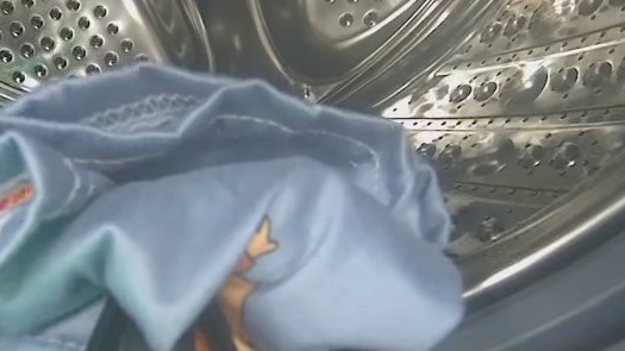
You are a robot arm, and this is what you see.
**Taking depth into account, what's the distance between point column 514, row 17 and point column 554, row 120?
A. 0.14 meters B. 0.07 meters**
B

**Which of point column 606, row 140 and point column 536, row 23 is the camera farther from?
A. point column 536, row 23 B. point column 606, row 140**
A

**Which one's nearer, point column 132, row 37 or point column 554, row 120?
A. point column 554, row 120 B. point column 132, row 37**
A

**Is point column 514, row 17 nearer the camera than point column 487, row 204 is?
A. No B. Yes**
A

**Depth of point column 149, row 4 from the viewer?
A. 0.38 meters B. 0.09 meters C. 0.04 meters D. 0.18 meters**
A

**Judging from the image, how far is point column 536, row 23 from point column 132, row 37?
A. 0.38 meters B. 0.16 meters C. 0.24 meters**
C

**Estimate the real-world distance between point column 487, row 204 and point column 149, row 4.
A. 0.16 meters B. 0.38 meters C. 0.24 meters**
C

